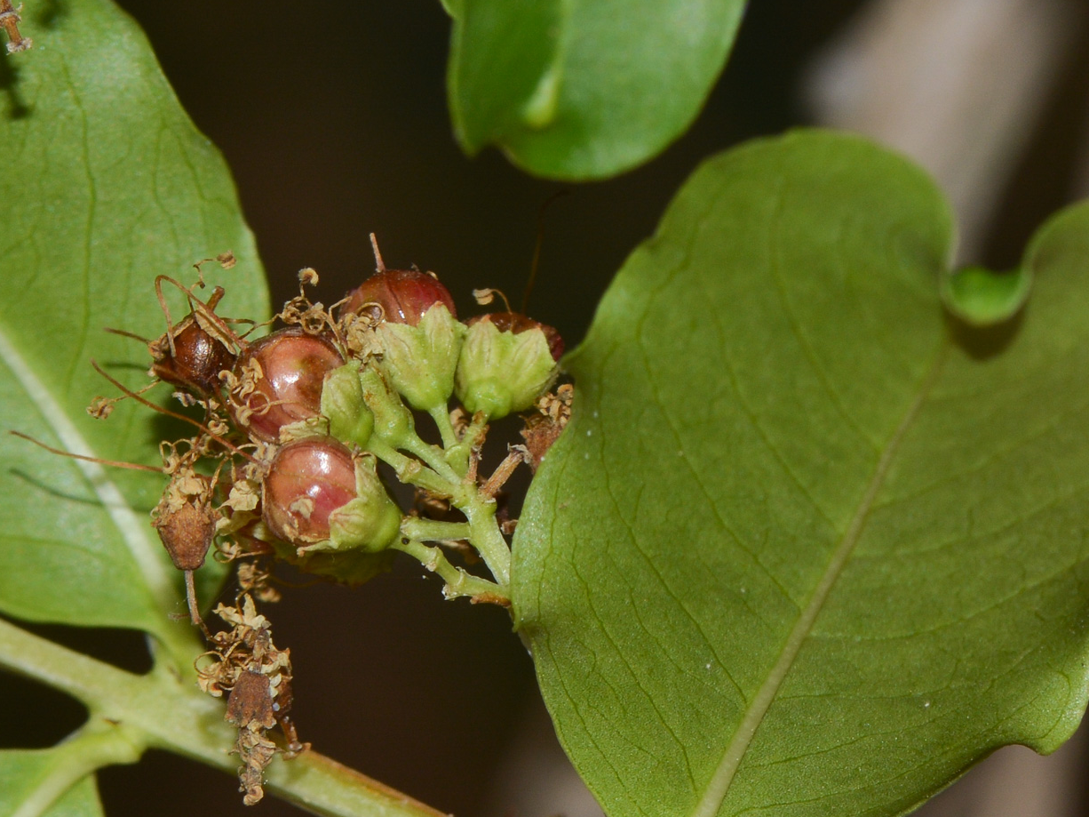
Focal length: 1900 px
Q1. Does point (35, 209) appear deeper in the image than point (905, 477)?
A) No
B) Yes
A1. B

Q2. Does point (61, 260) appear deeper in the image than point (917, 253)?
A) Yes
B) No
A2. A

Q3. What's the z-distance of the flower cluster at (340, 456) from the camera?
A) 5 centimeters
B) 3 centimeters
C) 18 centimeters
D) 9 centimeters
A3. D

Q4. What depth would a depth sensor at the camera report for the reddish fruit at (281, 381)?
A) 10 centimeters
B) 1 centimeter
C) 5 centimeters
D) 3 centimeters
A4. A

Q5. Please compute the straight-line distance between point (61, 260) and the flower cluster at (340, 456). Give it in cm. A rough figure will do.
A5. 2 centimeters

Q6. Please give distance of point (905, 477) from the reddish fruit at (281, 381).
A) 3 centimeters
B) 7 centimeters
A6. A

